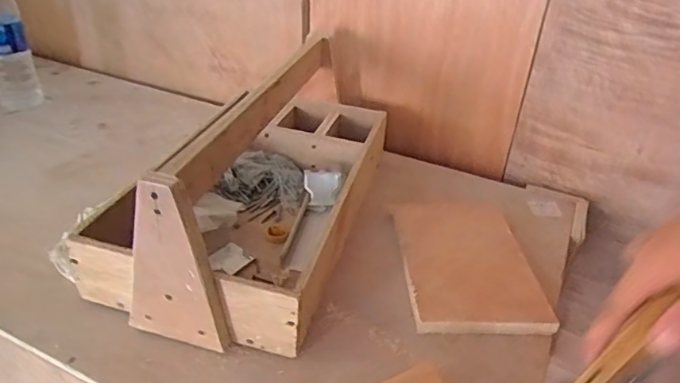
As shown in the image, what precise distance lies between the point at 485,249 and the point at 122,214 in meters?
0.47

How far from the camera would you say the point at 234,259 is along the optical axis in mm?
668

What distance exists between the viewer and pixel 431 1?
32.11 inches

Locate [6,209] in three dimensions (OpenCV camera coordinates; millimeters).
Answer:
(-493, 26, 760)

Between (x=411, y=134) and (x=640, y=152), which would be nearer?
(x=640, y=152)

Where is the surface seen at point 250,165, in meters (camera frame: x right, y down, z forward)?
(-0.138, -0.040, 0.793)

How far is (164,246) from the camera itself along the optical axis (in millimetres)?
490

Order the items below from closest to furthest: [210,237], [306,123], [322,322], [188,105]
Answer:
[322,322]
[210,237]
[306,123]
[188,105]

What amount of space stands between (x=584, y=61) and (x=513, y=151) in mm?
178

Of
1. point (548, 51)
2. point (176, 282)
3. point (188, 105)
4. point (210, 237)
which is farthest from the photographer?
point (188, 105)

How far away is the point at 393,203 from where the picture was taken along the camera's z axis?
798mm

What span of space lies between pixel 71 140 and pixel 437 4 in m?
0.68

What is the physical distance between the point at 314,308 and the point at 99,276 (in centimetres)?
24.4

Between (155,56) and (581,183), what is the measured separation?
2.829 feet

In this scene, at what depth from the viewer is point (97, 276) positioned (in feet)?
1.87

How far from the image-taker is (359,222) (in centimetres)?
74.6

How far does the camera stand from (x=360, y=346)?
575mm

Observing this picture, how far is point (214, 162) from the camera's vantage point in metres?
0.55

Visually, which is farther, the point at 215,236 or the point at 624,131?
the point at 624,131

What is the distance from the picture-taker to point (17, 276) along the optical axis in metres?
0.66

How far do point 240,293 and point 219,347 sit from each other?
77mm

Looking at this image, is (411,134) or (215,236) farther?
(411,134)

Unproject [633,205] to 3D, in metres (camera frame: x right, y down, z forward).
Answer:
(0.481, 0.023, 0.841)
